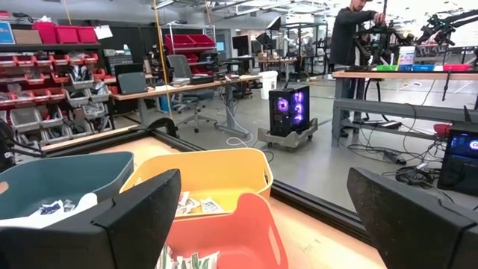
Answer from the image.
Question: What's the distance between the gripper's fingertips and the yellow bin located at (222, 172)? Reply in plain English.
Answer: Looks like 13.4 inches.

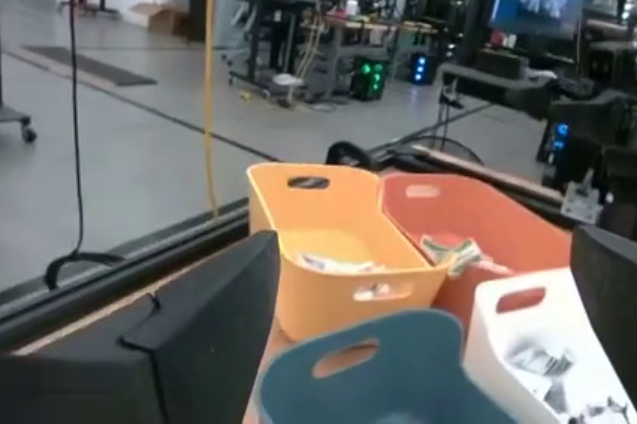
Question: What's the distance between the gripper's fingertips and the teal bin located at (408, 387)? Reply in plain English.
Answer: Looks like 9.6 inches.

